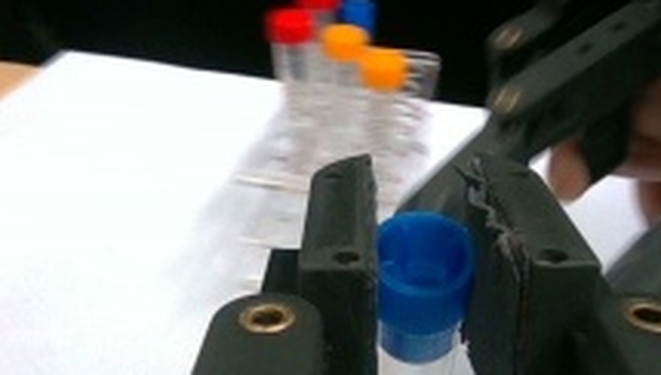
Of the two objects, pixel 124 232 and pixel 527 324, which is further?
pixel 124 232

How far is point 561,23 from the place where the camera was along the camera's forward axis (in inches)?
6.92

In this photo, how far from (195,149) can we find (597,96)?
1.120 ft

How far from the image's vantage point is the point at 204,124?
0.496 meters

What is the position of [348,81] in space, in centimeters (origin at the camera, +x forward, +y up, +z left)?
(34.7, 5.5, -1.0)

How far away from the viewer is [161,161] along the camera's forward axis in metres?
0.459

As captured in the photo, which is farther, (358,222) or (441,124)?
(441,124)

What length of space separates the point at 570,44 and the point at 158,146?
1.155 feet

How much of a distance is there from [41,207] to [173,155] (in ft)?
0.299

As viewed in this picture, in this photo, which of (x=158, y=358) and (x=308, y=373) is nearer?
(x=308, y=373)

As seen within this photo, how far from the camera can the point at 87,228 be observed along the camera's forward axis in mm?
401

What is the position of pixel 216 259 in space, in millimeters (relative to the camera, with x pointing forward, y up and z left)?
(379, -41, 64)

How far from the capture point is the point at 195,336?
1.092 feet

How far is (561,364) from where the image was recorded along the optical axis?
7.7 cm

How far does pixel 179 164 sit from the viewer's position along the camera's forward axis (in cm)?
45.4

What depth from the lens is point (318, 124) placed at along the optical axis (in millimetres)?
360

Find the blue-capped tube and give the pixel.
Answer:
(419,284)

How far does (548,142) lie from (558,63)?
20mm
